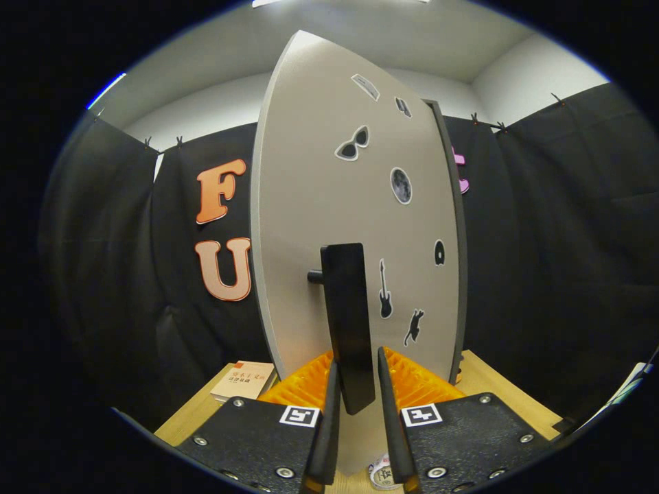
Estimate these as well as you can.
(1) I need the actual distance from the spot at column 516, row 304 to the spot at column 551, row 265, not the on-screen one.
Solution: 12.1 in
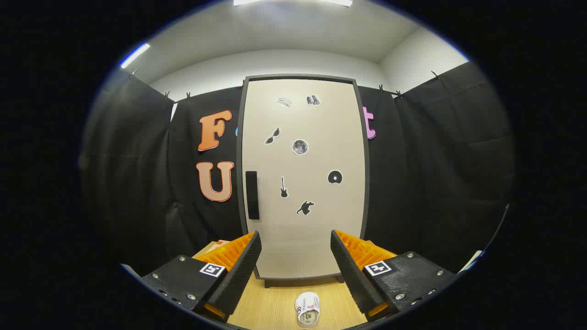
(2) I need the actual distance from the spot at column 347, row 94 to the spot at column 392, row 140, not the on-screen one.
Solution: 34.4 in
